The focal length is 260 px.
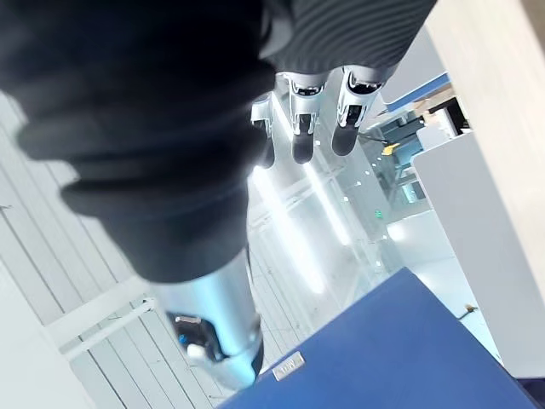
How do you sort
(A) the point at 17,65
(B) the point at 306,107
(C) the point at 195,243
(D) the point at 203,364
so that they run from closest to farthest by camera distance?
(A) the point at 17,65, (C) the point at 195,243, (D) the point at 203,364, (B) the point at 306,107

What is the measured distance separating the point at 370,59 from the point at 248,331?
9.3 centimetres

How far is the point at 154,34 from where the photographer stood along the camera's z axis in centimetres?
3.9

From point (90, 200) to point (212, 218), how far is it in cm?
2.6

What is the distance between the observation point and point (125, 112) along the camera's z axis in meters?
0.04

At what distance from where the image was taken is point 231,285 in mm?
72

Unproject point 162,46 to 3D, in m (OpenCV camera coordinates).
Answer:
(-0.016, -0.026, 0.040)

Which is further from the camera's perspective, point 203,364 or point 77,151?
point 203,364

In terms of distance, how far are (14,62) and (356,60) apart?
8.4 centimetres

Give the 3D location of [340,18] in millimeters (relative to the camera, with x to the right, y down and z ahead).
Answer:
(18, -47, 62)

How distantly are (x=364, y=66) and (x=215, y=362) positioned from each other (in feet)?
0.36

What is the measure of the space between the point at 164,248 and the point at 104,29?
4.2 cm

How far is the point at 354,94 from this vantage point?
130mm

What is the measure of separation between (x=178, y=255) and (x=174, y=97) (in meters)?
0.04

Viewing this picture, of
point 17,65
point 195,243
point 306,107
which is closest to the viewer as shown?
point 17,65

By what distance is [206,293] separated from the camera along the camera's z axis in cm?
7.1

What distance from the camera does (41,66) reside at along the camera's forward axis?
3.8cm

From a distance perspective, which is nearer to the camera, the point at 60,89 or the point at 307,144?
the point at 60,89

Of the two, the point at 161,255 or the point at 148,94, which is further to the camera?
the point at 161,255

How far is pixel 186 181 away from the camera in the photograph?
5.1 centimetres

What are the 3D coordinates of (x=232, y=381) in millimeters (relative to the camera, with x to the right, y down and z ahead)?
(-11, 57, 88)

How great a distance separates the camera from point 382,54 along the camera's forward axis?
3.16 inches

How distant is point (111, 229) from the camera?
9.1 cm
